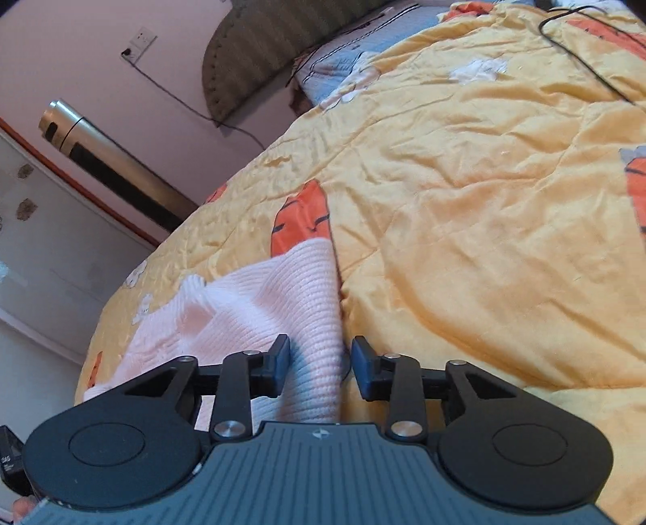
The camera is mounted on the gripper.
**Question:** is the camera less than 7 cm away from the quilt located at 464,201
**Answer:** No.

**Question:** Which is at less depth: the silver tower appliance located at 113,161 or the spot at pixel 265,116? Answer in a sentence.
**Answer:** Of the silver tower appliance located at 113,161 and the spot at pixel 265,116, the one in front from the camera's view is the silver tower appliance located at 113,161.

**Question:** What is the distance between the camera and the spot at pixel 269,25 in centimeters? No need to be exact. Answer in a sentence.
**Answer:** The spot at pixel 269,25 is at a depth of 81 cm.

